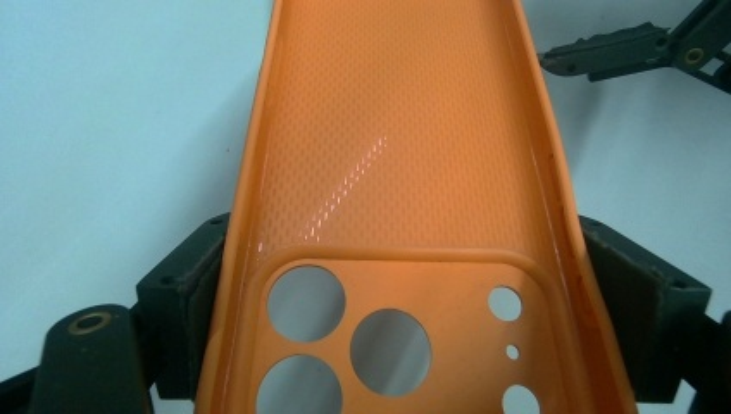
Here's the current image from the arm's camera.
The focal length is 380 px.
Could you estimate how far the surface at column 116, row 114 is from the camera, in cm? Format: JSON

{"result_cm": 18.0}

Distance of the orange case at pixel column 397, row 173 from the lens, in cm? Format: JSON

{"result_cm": 8.7}

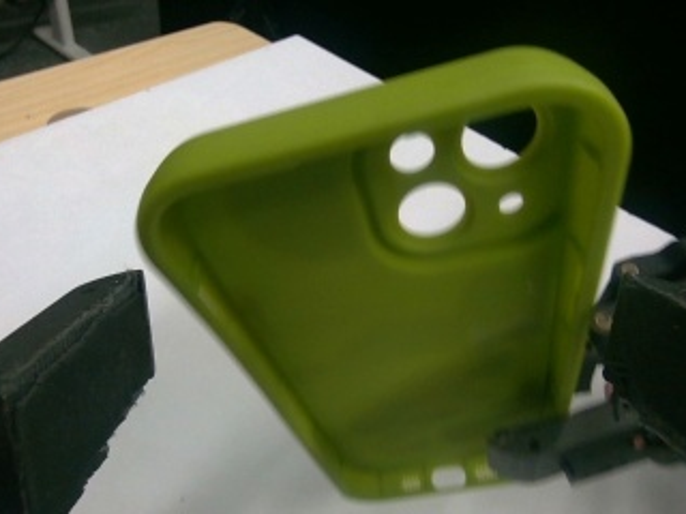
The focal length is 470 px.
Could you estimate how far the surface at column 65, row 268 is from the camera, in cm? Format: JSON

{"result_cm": 24.4}

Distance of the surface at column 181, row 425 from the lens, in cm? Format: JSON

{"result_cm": 20.6}

